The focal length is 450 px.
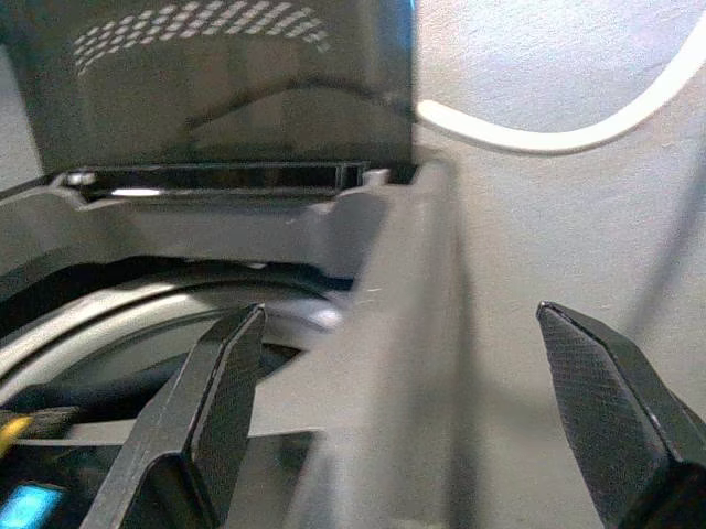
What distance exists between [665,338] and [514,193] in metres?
0.27

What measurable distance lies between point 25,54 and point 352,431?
0.53 metres

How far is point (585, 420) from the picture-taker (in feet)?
0.29

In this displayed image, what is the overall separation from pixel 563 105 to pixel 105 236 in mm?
524

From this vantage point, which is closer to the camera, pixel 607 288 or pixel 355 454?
pixel 355 454

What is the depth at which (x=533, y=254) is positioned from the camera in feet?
1.84

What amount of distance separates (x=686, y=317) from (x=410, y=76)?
455 mm

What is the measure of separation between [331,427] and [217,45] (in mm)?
388

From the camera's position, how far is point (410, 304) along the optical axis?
0.22 m

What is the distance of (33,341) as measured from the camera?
1.519ft

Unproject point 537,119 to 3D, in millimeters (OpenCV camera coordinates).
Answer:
(207, -155, 501)

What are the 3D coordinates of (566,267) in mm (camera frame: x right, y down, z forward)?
(266, 12, 556)

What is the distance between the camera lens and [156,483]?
0.215ft

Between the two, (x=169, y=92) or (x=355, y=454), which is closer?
(x=355, y=454)

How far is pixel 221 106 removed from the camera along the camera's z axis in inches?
17.30

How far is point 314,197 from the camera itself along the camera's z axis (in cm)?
41.4

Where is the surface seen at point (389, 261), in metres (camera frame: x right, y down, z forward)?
(0.020, 0.002, 0.245)

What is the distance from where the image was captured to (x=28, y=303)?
0.47 meters

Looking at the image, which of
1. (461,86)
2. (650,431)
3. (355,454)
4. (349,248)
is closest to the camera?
(650,431)

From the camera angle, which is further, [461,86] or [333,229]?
[461,86]

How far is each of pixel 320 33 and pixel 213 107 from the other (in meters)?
0.13

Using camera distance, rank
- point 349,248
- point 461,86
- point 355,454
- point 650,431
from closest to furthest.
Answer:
1. point 650,431
2. point 355,454
3. point 349,248
4. point 461,86

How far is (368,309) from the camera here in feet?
0.67
